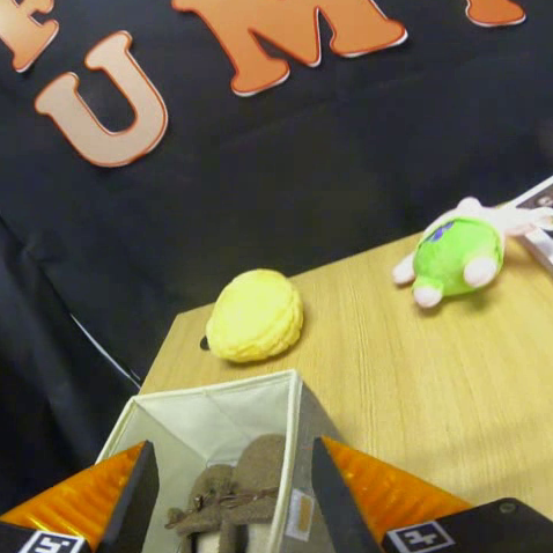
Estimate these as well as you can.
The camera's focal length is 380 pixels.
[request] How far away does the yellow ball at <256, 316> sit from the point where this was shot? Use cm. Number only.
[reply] 52.9
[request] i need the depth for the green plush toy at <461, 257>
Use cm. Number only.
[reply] 39.4
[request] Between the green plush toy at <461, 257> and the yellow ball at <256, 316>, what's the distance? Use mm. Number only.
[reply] 289
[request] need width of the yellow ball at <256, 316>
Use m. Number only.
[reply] 0.138
